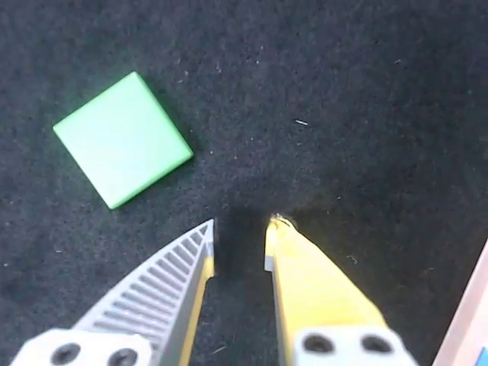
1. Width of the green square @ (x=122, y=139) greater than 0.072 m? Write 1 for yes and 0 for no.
0
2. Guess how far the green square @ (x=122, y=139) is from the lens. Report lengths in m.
The depth is 0.118 m.
